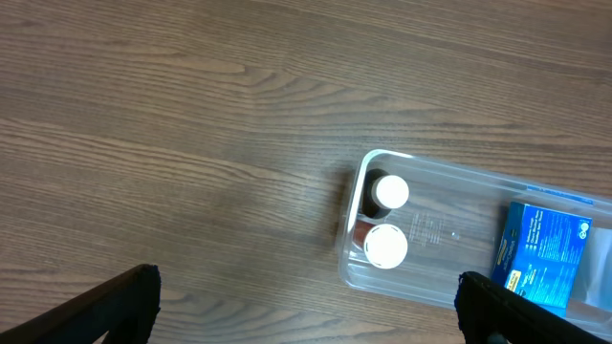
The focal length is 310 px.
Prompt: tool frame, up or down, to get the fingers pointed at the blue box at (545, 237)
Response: down

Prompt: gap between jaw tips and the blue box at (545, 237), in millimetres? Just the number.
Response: 379

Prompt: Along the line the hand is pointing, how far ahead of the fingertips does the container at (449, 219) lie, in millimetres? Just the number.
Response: 257

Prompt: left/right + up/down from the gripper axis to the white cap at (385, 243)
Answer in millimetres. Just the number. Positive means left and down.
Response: -61, 82

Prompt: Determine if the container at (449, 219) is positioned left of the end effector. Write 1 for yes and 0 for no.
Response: 0

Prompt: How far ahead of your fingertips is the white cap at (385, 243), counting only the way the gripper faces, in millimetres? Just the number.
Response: 121

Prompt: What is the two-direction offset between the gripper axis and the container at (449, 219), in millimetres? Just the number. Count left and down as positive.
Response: -181, 154

